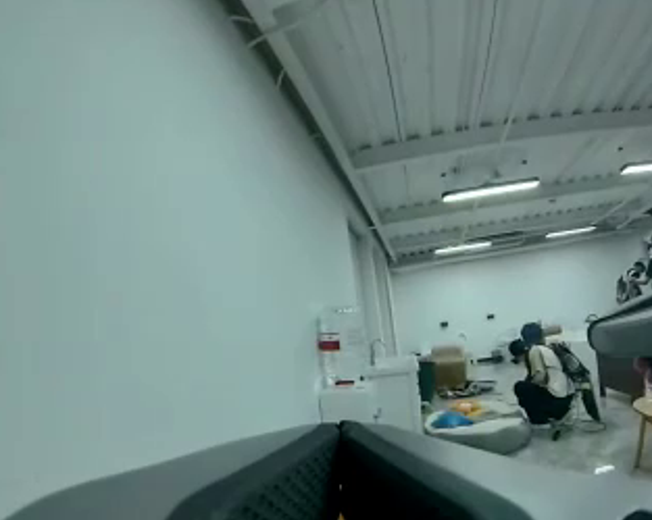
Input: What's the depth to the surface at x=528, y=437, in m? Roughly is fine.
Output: 2.33 m.
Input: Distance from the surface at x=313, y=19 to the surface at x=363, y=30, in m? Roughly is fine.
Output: 0.34 m.
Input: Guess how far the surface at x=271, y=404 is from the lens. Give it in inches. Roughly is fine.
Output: 48 in.
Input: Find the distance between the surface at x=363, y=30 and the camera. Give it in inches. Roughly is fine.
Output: 70 in.
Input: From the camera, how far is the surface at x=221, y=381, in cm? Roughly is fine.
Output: 96 cm.
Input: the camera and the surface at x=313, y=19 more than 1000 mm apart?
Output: Yes.
